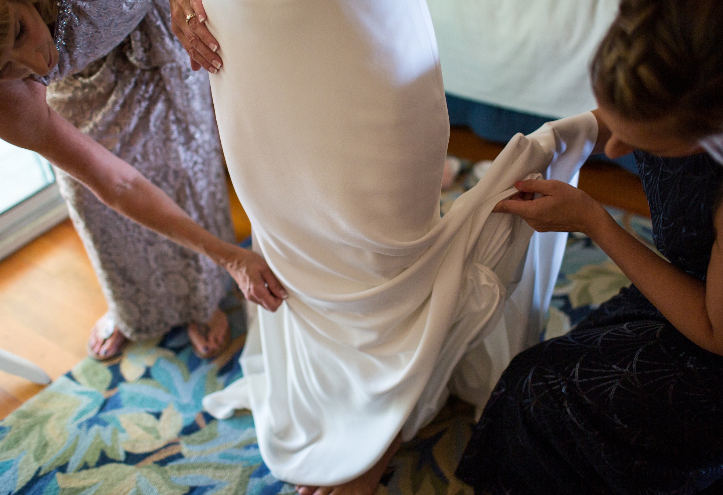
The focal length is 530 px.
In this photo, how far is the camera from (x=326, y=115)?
690 millimetres

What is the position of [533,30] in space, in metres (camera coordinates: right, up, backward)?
(0.57, 0.72, -1.78)

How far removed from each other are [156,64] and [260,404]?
789 millimetres

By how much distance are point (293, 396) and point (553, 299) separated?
821 millimetres

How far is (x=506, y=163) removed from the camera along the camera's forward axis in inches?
32.0

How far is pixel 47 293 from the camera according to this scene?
67.0 inches

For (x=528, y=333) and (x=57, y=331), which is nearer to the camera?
(x=528, y=333)

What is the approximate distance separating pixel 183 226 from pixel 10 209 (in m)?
1.17

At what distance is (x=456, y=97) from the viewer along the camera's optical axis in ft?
7.04

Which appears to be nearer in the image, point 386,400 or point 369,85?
point 369,85

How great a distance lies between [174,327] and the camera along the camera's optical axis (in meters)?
1.55

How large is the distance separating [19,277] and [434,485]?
4.93 ft

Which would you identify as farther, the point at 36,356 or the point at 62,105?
the point at 36,356

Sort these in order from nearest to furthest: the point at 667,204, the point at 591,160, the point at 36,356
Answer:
the point at 667,204, the point at 36,356, the point at 591,160

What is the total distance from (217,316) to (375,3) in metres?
1.11

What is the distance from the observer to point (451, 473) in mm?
1153

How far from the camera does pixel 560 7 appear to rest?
5.64 ft

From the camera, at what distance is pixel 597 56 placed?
22.9 inches

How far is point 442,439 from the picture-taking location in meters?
1.22

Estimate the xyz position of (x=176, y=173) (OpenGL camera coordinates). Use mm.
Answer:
(-446, 178, -1275)

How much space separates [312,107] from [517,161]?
0.33 meters

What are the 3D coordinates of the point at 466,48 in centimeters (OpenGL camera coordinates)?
(38, 72, -194)

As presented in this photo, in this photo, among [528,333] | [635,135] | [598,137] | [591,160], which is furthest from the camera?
[591,160]
